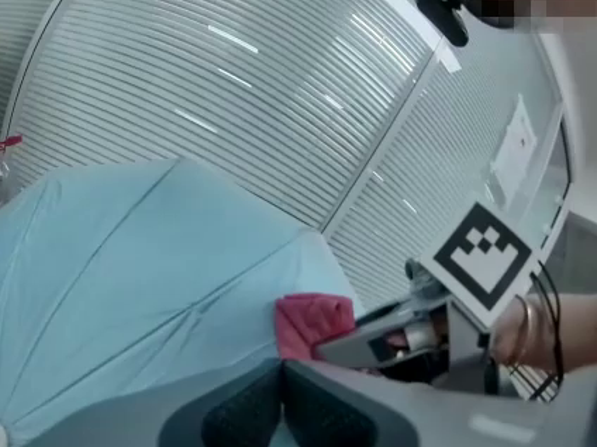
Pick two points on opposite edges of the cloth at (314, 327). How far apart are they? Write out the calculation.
True size ≈ 4.7 cm
Endpoints: (314, 294), (314, 346)
Apparent size = 346 - 294 = 52 px
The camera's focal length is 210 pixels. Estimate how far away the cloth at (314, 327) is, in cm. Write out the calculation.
Depth = focal length · true size / apparent size = 210 · 4.7 / 52 = 19.0 cm
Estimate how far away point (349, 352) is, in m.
0.156
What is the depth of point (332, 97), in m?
0.523
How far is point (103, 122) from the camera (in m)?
0.442
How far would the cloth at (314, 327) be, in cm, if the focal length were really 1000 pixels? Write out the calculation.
Depth = focal length · true size / apparent size = 1000 · 4.7 / 52 = 90.4 cm
